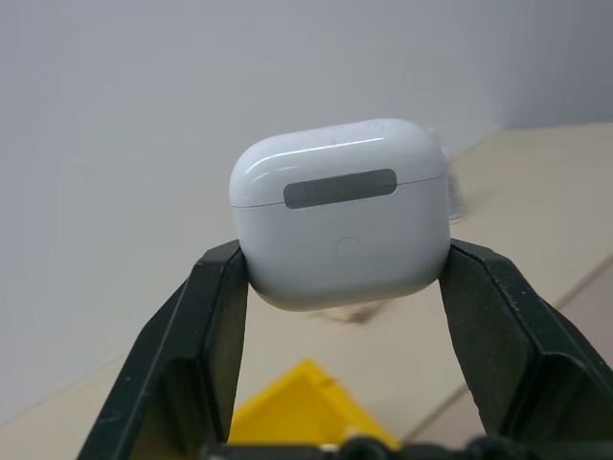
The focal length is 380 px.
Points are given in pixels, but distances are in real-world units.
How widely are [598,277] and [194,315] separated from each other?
38.4cm

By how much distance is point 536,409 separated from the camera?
0.207 feet

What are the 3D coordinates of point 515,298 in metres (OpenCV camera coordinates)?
(0.038, 0.011, 0.066)

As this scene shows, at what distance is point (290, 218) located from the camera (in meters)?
0.08

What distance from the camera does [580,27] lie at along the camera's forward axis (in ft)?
2.70

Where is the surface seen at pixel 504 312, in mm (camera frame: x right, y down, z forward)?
(35, 14, 66)

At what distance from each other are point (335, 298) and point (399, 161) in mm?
35

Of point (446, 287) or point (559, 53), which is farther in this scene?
point (559, 53)

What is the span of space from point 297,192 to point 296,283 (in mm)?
22

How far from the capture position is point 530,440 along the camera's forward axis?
0.07 meters

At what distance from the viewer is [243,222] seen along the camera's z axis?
8.5cm

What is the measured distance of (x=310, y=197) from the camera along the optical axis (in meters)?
0.08

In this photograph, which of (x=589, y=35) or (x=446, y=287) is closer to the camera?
(x=446, y=287)

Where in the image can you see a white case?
(340,216)

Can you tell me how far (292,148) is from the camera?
0.272 feet

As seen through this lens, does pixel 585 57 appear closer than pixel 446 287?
No

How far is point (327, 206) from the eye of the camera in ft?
0.27
